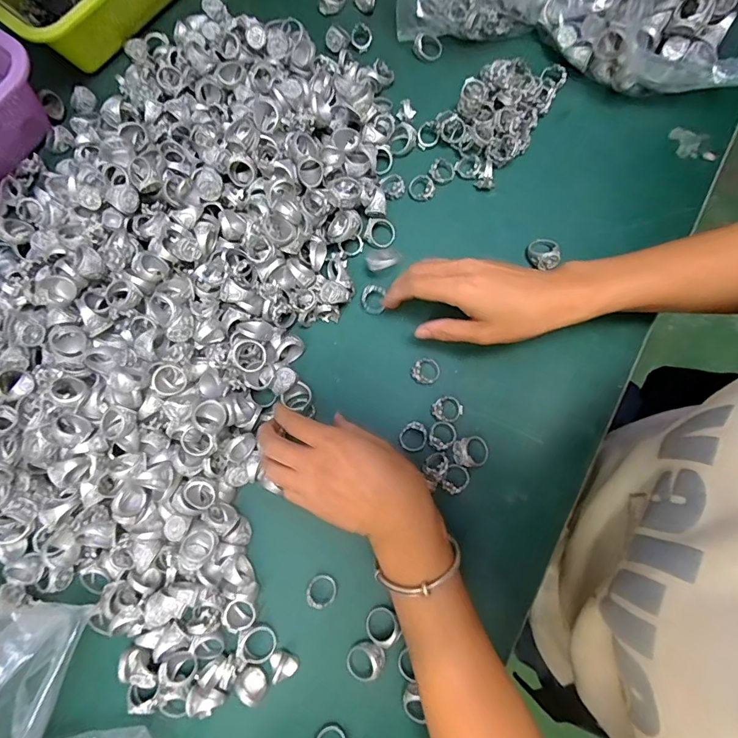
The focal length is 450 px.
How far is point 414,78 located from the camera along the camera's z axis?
1.563 feet

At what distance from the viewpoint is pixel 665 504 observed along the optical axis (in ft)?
0.75

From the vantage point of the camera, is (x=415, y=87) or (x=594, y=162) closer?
(x=594, y=162)

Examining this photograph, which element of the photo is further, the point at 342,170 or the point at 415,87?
the point at 415,87

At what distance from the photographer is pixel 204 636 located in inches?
13.59

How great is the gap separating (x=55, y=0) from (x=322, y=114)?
0.34 metres

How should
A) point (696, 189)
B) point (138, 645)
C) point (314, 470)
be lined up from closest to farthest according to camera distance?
point (314, 470) → point (138, 645) → point (696, 189)

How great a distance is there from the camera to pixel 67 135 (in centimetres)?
46.3

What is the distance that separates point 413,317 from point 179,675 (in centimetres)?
34.6

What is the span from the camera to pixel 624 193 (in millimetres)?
425

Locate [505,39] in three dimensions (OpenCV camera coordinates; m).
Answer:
(0.140, -0.339, 0.461)

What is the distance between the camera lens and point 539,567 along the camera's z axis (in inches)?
13.88

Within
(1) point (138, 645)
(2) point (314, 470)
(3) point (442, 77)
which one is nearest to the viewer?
(2) point (314, 470)

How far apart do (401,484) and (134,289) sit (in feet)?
0.85

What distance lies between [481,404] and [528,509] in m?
0.09

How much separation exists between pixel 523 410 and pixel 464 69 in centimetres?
35.7

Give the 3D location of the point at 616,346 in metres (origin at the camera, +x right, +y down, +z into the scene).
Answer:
(0.214, -0.020, 0.388)

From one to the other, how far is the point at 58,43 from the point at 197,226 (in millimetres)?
291

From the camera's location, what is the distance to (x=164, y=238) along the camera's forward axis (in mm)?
369

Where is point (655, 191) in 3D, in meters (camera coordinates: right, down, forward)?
(0.268, -0.166, 0.420)

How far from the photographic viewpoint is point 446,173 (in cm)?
43.1

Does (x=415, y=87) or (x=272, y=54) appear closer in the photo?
(x=272, y=54)

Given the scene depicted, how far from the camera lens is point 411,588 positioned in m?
0.29
